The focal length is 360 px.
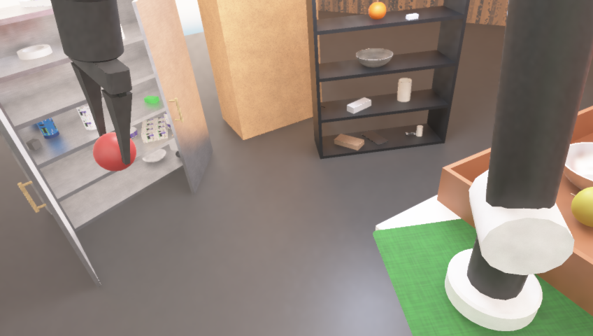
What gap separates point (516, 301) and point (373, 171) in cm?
134.2

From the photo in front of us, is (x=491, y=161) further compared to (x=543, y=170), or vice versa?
(x=491, y=161)

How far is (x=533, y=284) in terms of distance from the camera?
0.486 meters

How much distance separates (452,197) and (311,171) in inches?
47.31

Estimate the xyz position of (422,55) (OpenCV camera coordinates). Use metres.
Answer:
(0.628, -0.561, 1.816)

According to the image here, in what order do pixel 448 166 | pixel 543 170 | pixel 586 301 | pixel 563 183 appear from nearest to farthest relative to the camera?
pixel 543 170 < pixel 586 301 < pixel 448 166 < pixel 563 183

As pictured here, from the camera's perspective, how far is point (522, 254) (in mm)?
403

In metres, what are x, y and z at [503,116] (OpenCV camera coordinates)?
(0.202, -0.050, 0.354)

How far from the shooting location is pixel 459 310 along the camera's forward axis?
49.3 centimetres

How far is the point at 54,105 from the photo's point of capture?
1.442 metres

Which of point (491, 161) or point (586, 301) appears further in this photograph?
point (586, 301)

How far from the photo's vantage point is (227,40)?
1.826 metres

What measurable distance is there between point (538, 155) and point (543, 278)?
28.2cm

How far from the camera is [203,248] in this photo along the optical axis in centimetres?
146.3

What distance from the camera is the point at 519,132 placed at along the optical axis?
345 mm

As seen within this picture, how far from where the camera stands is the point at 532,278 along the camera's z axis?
49.4 centimetres

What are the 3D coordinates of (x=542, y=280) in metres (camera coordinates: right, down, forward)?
(0.359, 0.164, 0.530)

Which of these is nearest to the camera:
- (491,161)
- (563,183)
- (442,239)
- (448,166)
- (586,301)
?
(491,161)

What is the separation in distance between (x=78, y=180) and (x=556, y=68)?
176.1 centimetres

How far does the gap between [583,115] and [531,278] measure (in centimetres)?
47.8

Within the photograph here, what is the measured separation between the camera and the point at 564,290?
505 millimetres

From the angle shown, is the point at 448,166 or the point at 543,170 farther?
the point at 448,166

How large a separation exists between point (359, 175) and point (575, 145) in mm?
1094
